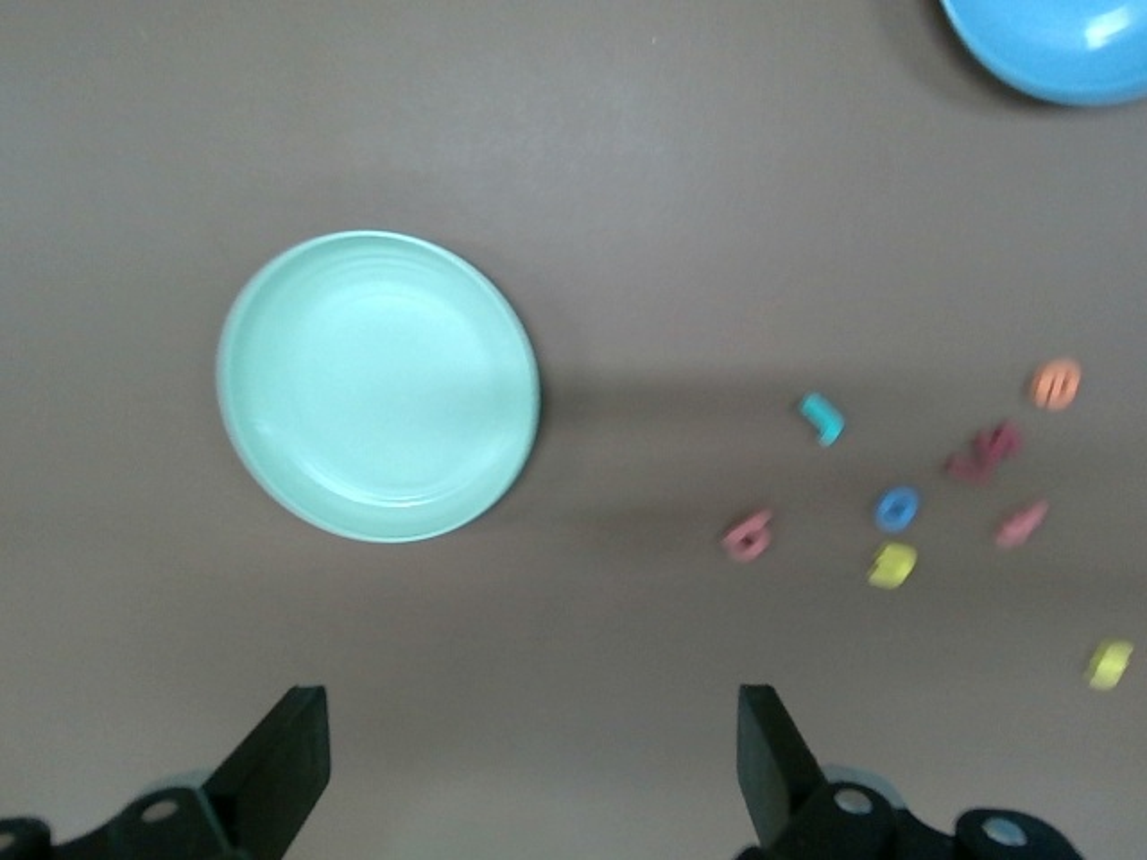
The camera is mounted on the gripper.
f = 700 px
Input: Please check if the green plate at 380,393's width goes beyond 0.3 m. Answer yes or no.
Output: no
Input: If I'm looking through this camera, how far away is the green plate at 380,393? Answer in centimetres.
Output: Maybe 44.9 cm.
